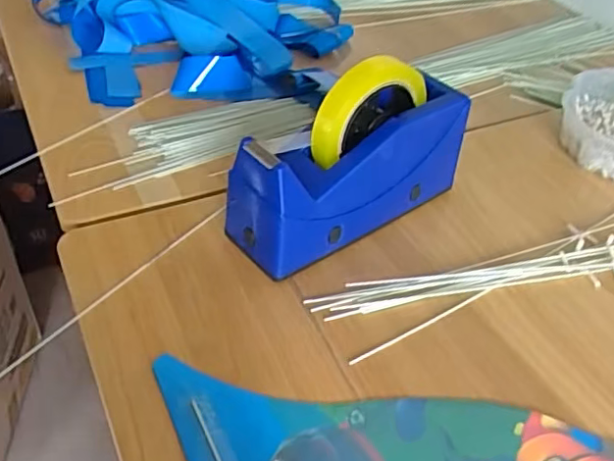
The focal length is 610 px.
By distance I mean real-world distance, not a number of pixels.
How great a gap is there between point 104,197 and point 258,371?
21.8cm

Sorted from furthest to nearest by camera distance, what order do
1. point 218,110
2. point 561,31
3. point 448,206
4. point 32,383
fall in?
point 32,383, point 561,31, point 218,110, point 448,206

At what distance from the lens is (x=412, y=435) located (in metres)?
0.369

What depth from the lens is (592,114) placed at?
63.3 cm

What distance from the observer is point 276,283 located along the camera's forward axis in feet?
1.475

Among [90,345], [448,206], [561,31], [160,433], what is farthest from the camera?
[561,31]

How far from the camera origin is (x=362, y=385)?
395mm

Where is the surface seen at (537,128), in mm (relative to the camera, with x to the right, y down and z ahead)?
(250, -111, 658)

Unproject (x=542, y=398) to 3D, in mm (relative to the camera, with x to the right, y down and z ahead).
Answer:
(155, 110, 399)

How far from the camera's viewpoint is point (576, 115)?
611mm

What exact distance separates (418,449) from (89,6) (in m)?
0.624

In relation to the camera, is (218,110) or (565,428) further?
(218,110)

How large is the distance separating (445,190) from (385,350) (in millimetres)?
187

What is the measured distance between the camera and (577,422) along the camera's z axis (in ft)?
1.275

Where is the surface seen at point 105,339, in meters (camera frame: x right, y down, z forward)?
(-0.135, 0.073, 0.408)

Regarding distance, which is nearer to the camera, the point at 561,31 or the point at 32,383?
the point at 561,31

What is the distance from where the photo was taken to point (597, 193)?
583mm

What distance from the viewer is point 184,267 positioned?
463 mm

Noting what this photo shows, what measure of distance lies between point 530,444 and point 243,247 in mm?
237

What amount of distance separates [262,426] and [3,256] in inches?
24.83

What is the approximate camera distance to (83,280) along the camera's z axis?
0.449 meters

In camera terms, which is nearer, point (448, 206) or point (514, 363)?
point (514, 363)

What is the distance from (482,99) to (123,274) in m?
0.443
